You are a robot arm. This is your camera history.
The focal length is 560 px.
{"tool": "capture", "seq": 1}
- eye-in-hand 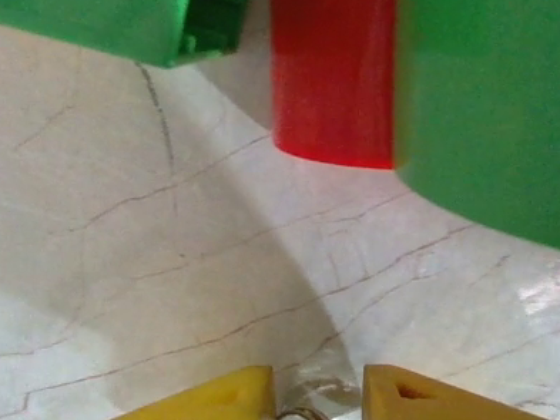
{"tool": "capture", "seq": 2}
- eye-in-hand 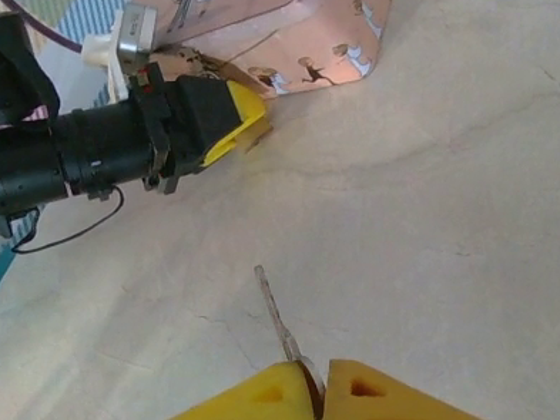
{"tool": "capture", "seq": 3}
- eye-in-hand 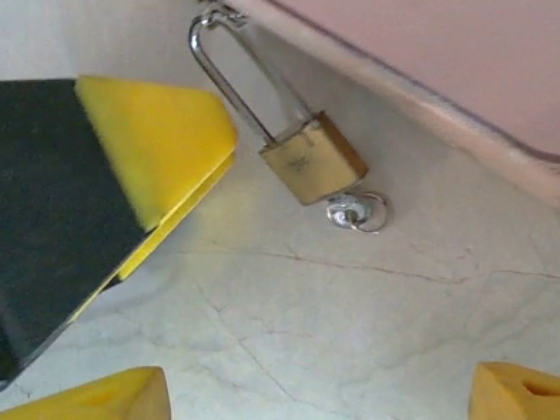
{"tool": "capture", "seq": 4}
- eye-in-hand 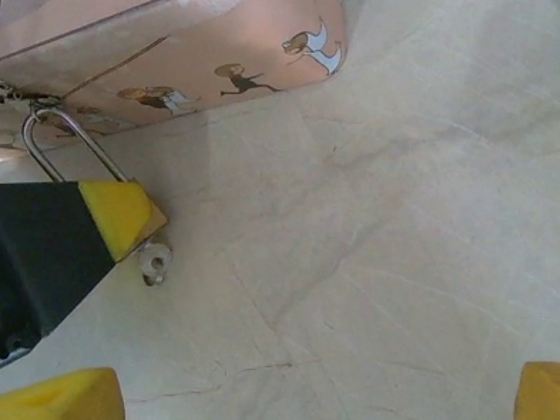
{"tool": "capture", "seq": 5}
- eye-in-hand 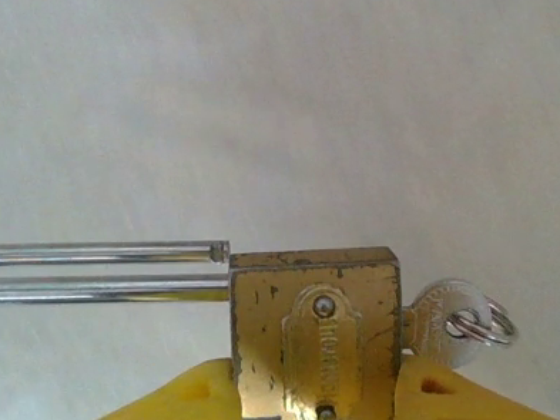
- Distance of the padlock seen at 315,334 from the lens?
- approximately 84 mm
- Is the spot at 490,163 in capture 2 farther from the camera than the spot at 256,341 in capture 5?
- yes
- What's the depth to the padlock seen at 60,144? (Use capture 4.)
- approximately 314 mm
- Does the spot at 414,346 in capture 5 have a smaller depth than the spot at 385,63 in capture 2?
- yes
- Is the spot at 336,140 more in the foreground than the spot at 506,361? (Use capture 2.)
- no
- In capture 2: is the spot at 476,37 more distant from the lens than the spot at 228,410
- yes
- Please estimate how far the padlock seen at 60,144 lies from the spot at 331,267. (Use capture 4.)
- approximately 178 mm
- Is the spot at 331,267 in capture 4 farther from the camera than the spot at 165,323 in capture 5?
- yes
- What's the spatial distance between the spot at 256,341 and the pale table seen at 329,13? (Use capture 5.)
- approximately 72 mm
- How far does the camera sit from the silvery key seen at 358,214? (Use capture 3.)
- approximately 201 mm
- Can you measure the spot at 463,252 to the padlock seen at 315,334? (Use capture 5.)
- approximately 44 mm
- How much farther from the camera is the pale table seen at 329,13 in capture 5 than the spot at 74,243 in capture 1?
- 26 mm
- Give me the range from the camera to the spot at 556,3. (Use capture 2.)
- approximately 325 mm
